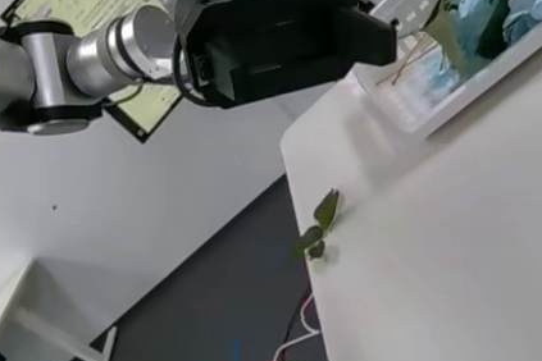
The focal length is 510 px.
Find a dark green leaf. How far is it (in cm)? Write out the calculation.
Pixel: (326, 213)
Endpoints: (319, 224), (337, 192)
Span in the image = sqrt((337 - 319)**2 + (224 - 192)**2) = 37 px
Actual span ~ 5.7 cm
Depth = focal length * actual span / span in the image = 510 * 5.7 / 37 = 78.6 cm
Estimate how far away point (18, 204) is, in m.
2.716
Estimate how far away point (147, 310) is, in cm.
308.5
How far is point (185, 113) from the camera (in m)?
2.507
